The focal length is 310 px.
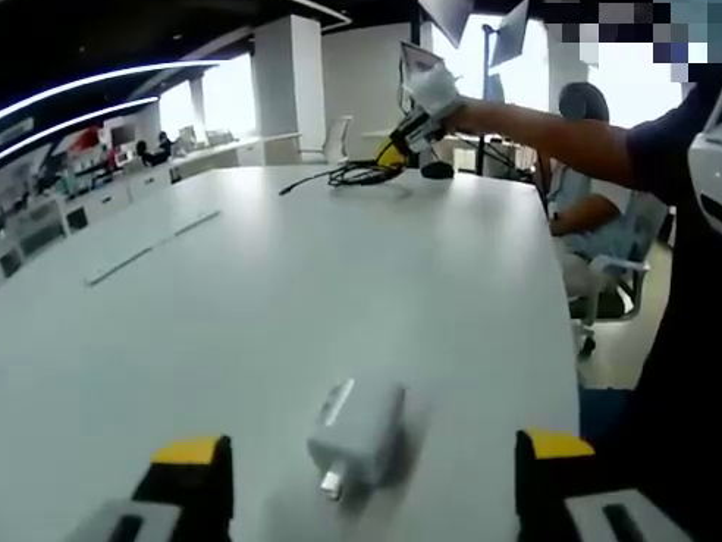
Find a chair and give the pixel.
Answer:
(646, 223)

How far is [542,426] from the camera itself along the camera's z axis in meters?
0.143

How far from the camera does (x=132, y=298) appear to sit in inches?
11.64

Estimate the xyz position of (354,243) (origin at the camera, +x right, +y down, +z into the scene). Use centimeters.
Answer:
(-0.8, -3.4, 37.9)

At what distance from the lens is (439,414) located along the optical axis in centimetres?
16.2

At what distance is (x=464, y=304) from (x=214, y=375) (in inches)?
8.21

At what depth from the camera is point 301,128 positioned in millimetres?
4156

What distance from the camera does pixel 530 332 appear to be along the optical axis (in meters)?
0.218

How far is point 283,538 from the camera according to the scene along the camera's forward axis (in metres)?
0.100

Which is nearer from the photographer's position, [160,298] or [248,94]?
[160,298]

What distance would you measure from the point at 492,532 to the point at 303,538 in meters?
0.089

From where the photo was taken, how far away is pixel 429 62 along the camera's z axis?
0.862 metres

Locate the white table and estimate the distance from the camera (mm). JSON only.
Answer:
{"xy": [259, 310], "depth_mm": 264}

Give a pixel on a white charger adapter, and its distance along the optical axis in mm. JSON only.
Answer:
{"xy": [358, 435], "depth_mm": 117}

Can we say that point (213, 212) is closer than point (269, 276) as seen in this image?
No

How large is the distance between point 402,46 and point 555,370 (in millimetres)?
932

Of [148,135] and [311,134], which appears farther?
[148,135]

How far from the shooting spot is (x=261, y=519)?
0.108 meters

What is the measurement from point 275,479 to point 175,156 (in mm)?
4033

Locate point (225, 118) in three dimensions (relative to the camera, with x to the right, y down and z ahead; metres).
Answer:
(-2.677, -3.065, 5.201)
